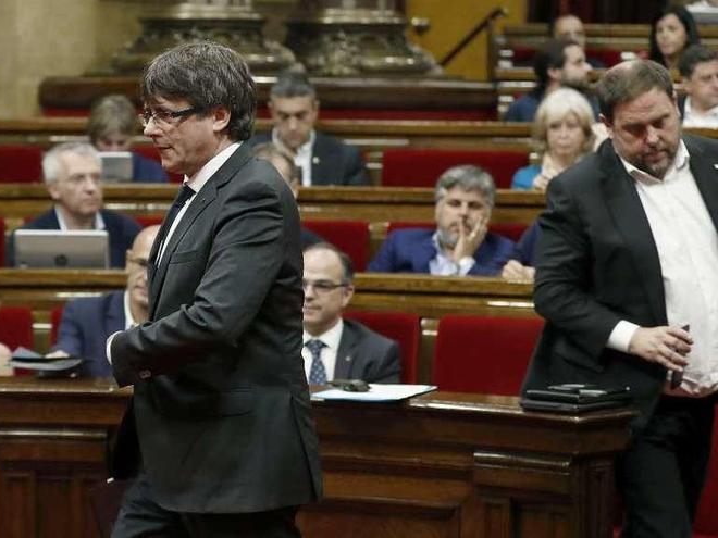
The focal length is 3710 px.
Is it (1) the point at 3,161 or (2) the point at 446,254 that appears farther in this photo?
(1) the point at 3,161

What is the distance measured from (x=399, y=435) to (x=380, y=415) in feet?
0.20

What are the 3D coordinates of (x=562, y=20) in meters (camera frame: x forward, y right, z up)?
(19.82, 1.09, 1.33)

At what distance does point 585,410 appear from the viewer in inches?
265

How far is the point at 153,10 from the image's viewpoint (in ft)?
60.6

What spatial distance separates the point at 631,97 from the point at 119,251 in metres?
5.26

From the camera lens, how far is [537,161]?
13784 millimetres

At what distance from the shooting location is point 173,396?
18.5 ft

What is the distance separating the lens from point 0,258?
41.1ft

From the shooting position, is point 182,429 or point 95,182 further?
point 95,182

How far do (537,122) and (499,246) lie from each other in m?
1.64

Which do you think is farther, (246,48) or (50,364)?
(246,48)

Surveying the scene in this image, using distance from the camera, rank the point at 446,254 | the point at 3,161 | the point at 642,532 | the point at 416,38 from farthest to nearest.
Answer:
the point at 416,38
the point at 3,161
the point at 446,254
the point at 642,532

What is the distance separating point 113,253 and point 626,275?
5.10 m

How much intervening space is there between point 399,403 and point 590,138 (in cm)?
614

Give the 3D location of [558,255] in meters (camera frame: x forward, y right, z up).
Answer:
(7.20, 0.39, 0.03)

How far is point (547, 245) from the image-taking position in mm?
7255

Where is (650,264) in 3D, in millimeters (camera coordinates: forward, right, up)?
(6994, 548, 8)

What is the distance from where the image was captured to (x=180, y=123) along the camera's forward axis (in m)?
5.59

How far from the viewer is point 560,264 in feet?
23.6

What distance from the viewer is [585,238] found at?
7.19 meters

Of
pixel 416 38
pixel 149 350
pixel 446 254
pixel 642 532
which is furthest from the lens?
pixel 416 38

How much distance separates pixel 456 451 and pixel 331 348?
6.67 feet
